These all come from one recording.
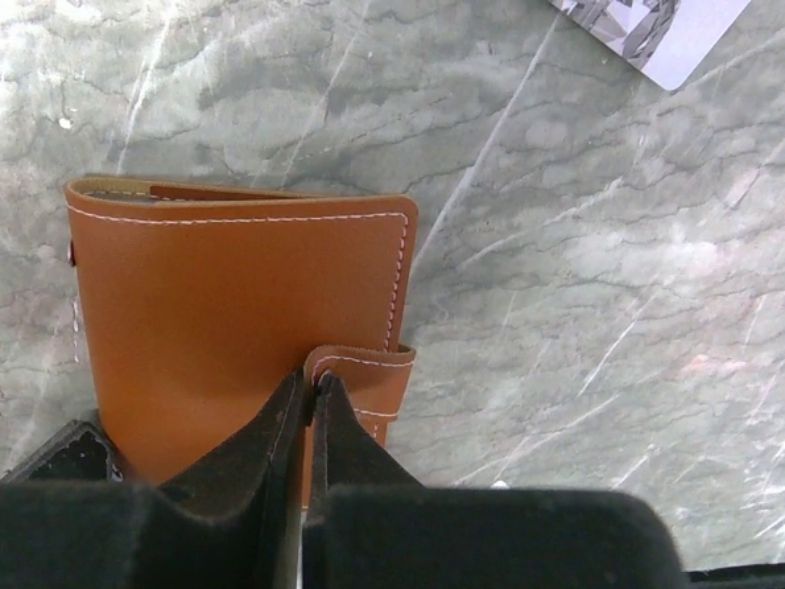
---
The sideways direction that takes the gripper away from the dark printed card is left.
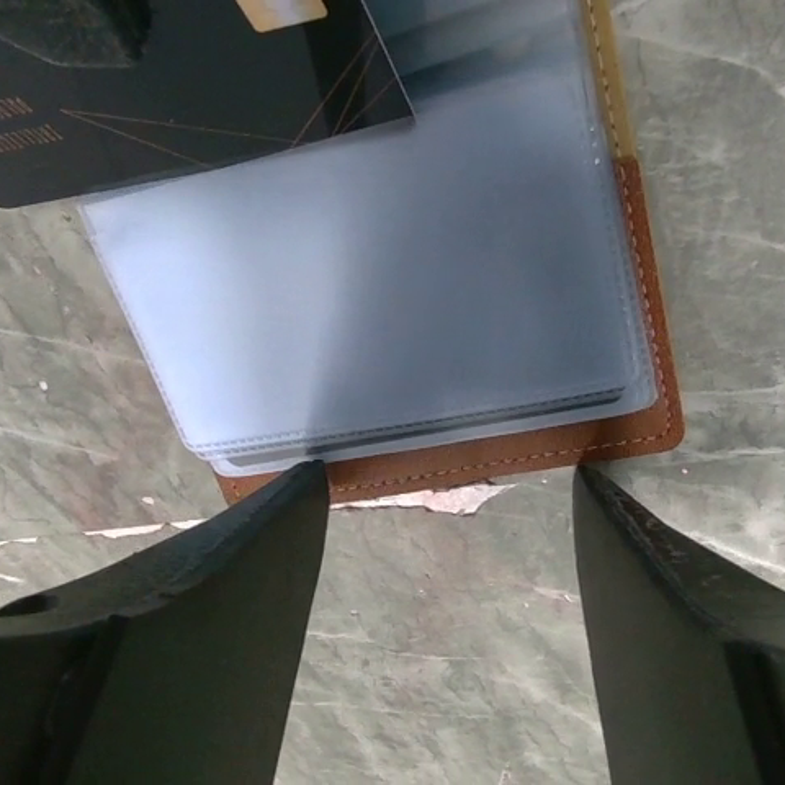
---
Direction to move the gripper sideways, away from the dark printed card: right.
